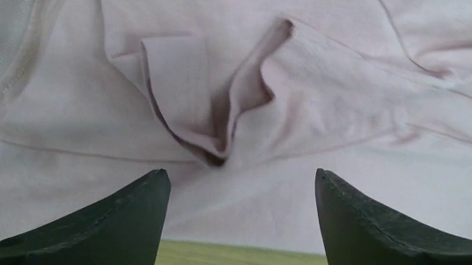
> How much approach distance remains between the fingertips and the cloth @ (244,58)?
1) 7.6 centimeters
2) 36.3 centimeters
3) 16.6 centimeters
1
